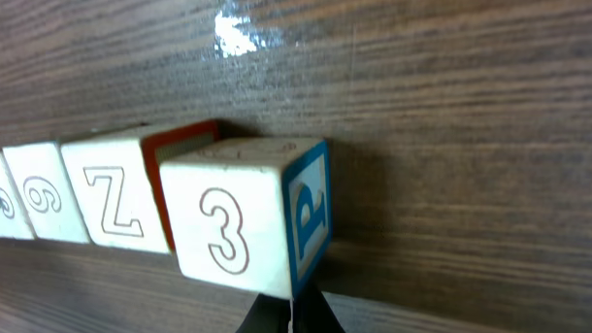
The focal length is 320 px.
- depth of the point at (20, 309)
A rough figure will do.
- 19 centimeters
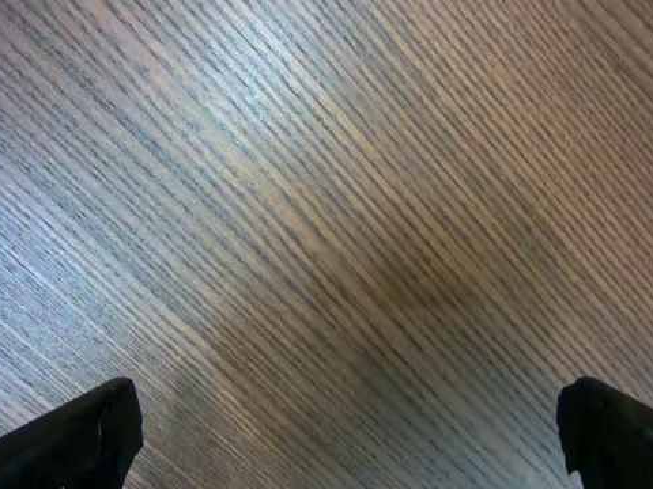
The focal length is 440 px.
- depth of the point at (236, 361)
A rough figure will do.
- 12 centimeters
